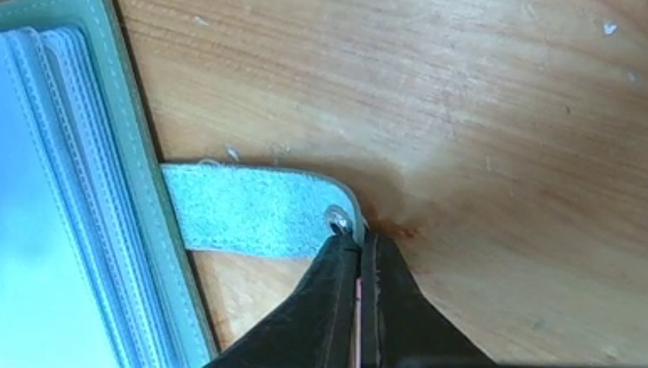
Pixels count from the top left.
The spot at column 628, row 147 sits 12 centimeters from the camera.
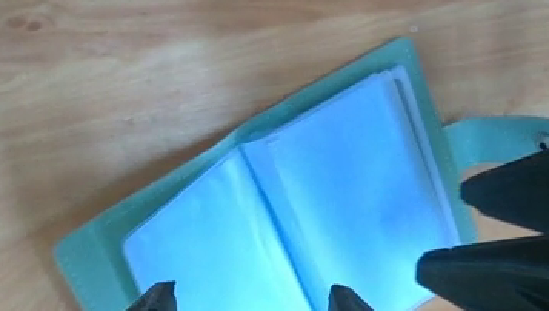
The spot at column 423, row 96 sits 27 centimeters from the camera.
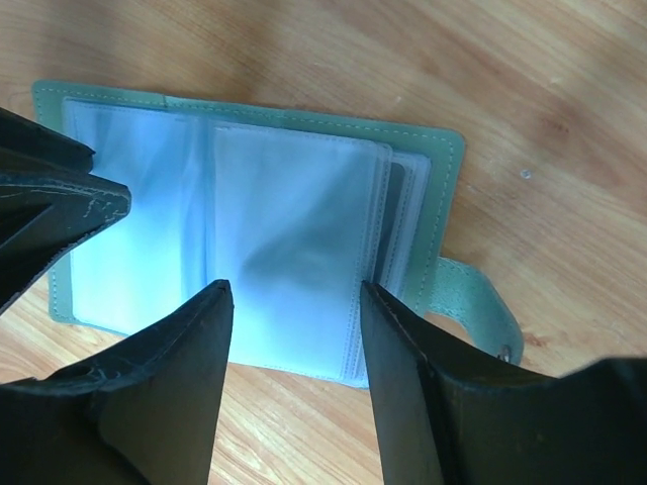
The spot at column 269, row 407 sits 19 centimeters from the camera.
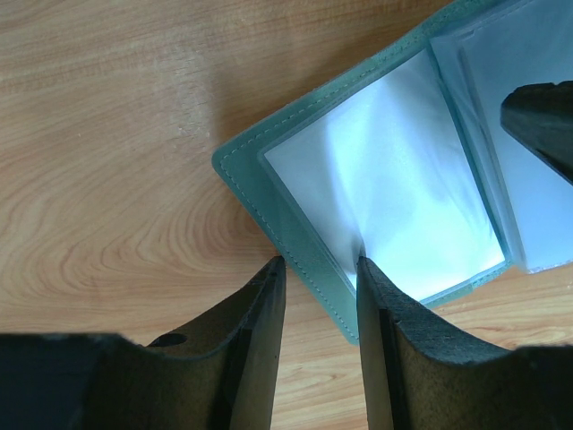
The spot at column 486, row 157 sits 12 centimeters from the camera.
